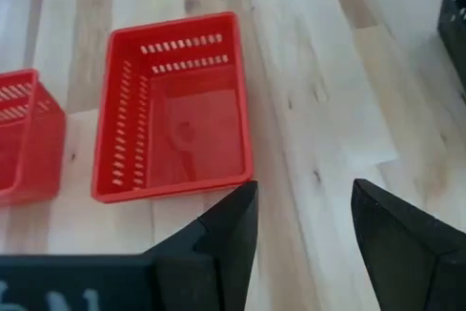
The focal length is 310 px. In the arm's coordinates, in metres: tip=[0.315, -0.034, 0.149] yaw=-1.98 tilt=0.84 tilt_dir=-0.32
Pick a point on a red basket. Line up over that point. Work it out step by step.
Red basket: at (173, 145)
Going straight down, the gripper lands at: (305, 256)
Error right in the image ≈ -0.118 m
Error up in the image ≈ 0.095 m
Image right, in the arm's axes = (cos(yaw), sin(yaw)) = (cos(-1.98), sin(-1.98)) = (-0.398, -0.917)
Image up, in the arm's axes = (-sin(yaw), cos(yaw)) = (0.917, -0.398)
Move = error right · image right + error up · image up = -0.118 · (-0.398, -0.917) + 0.095 · (0.917, -0.398) = (0.134, 0.070) m
Goal = tip + move = (0.315, -0.034) + (0.134, 0.070) = (0.449, 0.036) m
Distance to move = √(0.134² + 0.070²) = 0.151 m
Lined up before moving (within 0.02 m)? 0.151 ≥ 0.02, so no
